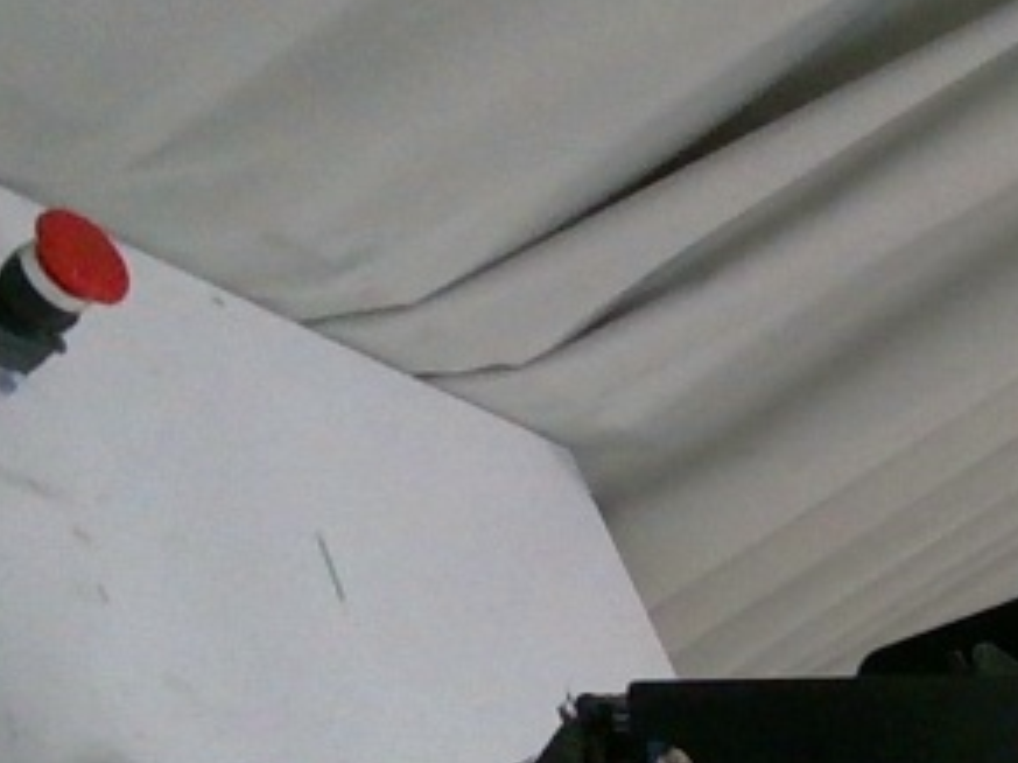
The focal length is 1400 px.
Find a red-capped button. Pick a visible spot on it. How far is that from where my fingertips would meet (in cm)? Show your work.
Where the fingertips would meet: pixel (841, 728), depth ≈ 10.2 cm
Red-capped button: pixel (75, 253), depth ≈ 47.8 cm
Ahead = object depth − fingertip depth = 47.8 − 10.2 = 37.6 cm
Right of the fingertips ≈ -23.1 cm
Down from the fingertips ≈ -8.3 cm
Total distance = √(ahead² + right² + down²) = √(37.6² + (-23.1)² + (-8.3)²) = 44.9 cm
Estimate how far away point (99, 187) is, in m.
0.606
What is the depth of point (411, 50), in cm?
61.0
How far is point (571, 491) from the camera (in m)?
1.057
